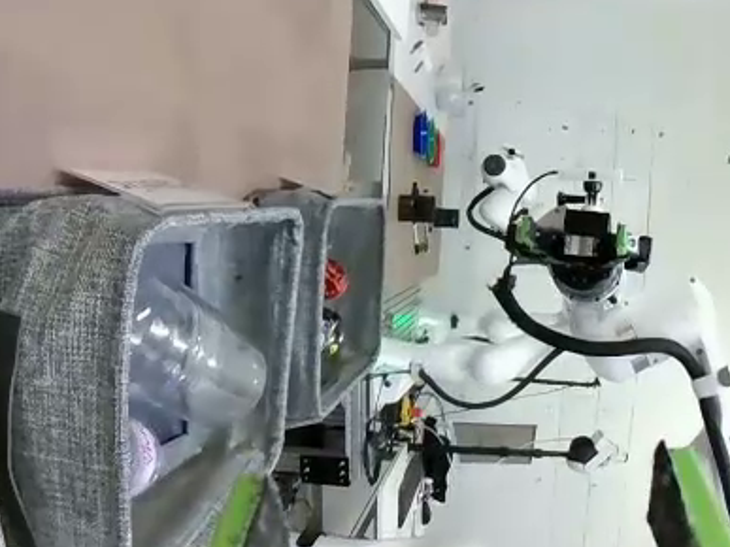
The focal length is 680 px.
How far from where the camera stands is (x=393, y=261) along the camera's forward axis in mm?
2083

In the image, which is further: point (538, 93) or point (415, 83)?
point (538, 93)

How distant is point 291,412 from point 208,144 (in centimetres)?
26.9

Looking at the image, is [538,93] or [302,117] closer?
[302,117]

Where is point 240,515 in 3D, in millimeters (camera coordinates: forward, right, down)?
(124, -25, 46)

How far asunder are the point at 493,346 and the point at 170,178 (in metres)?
1.66

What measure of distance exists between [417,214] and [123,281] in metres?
1.80

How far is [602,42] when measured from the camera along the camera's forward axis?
3332 mm

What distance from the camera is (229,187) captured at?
2.089 feet

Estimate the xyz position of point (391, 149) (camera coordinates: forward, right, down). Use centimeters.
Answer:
(187.3, 7.0, -34.3)

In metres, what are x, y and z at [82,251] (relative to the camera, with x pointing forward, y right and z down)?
(0.291, -0.128, -0.010)

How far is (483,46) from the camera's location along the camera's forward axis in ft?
11.42

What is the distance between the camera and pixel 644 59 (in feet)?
10.79

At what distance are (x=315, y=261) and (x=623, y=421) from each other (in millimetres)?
3263

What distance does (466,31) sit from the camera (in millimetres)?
3491

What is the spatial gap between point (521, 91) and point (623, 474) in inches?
85.75

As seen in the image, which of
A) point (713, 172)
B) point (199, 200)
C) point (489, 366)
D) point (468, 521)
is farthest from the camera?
point (468, 521)

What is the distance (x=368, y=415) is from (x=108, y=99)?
1630mm

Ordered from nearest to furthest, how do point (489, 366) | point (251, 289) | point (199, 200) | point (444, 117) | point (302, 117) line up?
point (199, 200) → point (251, 289) → point (302, 117) → point (489, 366) → point (444, 117)

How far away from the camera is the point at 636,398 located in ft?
11.25

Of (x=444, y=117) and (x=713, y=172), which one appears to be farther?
(x=713, y=172)

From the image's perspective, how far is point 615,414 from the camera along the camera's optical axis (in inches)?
136.15

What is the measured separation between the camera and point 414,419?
2.44 metres
